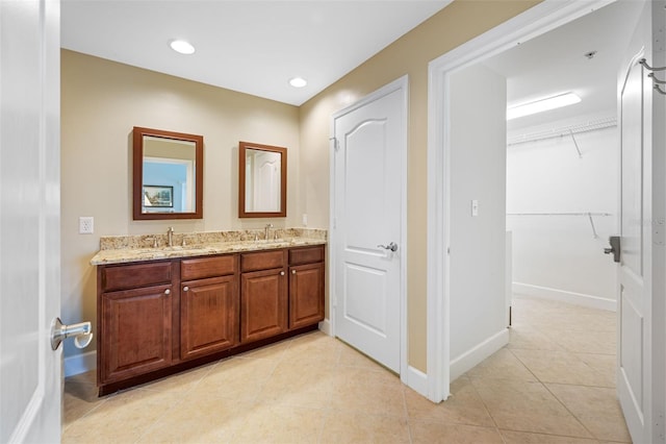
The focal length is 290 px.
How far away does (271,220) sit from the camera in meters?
3.16

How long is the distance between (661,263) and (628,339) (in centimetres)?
74

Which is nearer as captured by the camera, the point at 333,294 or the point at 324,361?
the point at 324,361

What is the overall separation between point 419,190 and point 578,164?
3.23 m

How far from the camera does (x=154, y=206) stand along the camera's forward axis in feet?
8.21

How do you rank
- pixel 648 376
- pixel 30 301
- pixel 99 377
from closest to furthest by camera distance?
pixel 30 301 < pixel 648 376 < pixel 99 377

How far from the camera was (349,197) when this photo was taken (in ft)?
8.57

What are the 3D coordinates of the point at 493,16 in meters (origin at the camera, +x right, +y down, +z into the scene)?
(0.85, -1.09, 1.54)

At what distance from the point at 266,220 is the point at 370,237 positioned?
50.2 inches

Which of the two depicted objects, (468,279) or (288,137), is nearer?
(468,279)

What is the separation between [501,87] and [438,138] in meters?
1.27

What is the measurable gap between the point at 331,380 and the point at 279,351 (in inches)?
25.1

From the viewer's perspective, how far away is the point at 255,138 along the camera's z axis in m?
3.04

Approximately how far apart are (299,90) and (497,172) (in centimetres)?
202

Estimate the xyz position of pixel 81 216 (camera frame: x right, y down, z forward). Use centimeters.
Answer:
(-193, -4, 223)

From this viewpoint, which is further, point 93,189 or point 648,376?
point 93,189

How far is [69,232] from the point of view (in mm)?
2180

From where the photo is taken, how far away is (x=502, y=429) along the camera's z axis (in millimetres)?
1605

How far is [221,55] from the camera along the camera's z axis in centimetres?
231

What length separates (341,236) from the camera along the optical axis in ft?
8.90

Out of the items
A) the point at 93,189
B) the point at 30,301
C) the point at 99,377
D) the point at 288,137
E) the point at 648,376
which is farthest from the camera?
the point at 288,137

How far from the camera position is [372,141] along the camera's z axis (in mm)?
2371

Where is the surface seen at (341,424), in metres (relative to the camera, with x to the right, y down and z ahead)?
(0.05, 1.15, 1.65)
